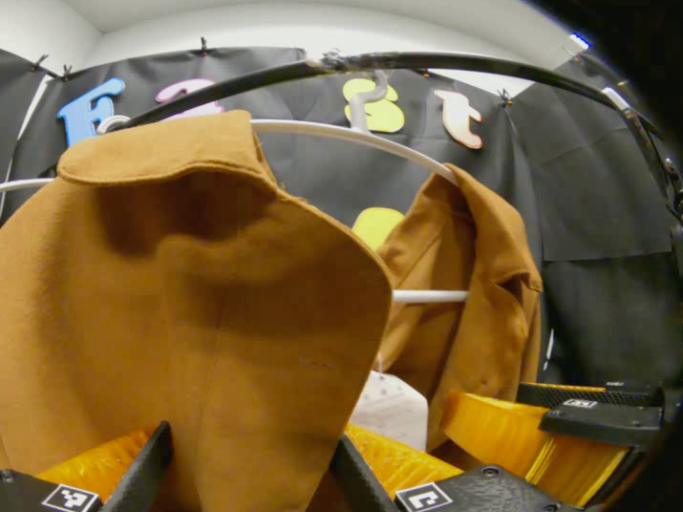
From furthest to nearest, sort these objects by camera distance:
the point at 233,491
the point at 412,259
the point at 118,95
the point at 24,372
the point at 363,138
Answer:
the point at 118,95 → the point at 412,259 → the point at 363,138 → the point at 233,491 → the point at 24,372

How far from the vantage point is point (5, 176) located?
17.97 inches

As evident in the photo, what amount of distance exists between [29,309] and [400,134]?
916 mm

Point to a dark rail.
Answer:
(453, 63)

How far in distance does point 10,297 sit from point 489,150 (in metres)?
1.108

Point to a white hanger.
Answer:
[367, 139]

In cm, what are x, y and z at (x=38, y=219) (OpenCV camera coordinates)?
(-11.8, -2.3, 7.7)

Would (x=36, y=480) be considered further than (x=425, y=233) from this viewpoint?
No

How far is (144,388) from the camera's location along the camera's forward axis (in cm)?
9.2

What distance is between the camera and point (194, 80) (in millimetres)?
719

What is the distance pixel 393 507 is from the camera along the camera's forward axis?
6.1cm

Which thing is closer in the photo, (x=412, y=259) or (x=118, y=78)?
(x=412, y=259)

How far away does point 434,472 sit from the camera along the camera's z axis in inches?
3.19

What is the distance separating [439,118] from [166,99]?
2.709ft

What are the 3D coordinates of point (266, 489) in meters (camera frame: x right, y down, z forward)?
(-0.021, 0.102, 0.084)

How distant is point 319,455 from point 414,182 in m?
0.805

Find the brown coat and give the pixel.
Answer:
(176, 326)

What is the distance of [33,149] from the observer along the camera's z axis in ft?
1.761

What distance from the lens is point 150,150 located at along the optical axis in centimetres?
8.5

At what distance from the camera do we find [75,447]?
0.203 ft
